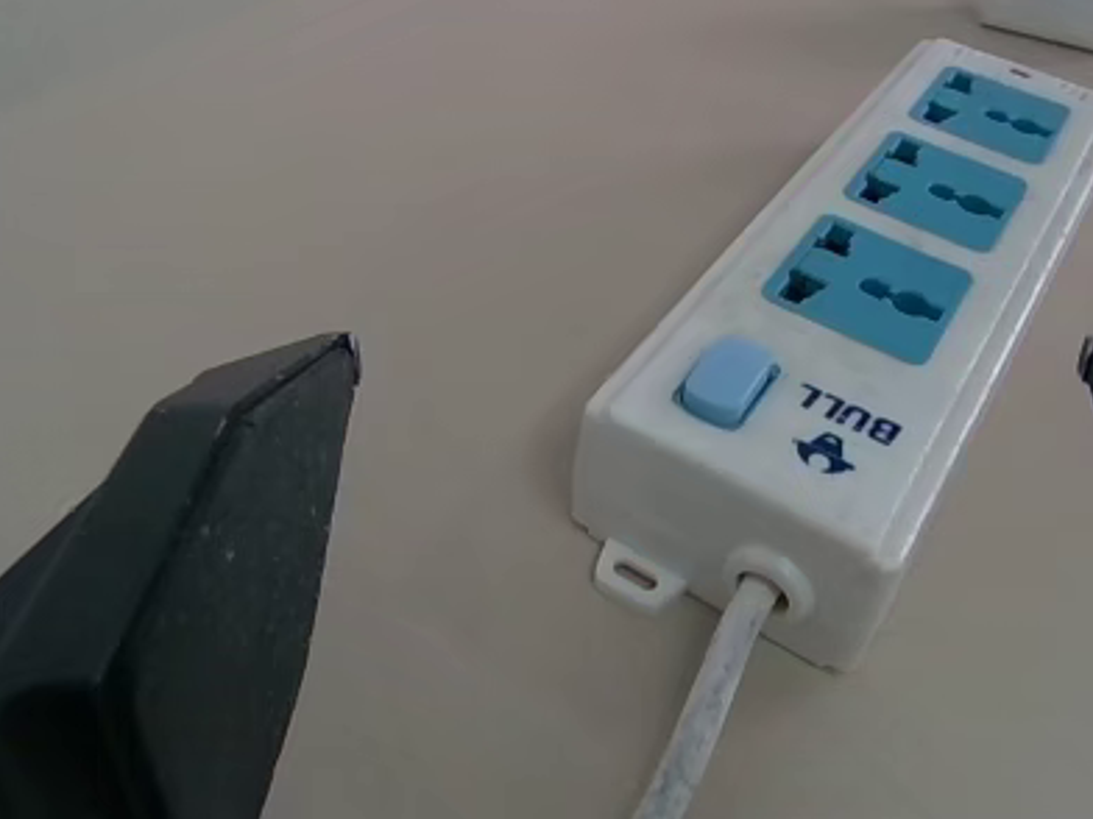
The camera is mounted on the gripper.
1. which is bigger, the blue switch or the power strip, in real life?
The power strip.
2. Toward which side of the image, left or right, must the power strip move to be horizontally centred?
Left.
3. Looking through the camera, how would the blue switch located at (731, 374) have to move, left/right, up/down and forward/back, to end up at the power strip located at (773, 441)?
Right by 0.6cm, then down by 1.0cm, then back by 0.6cm.
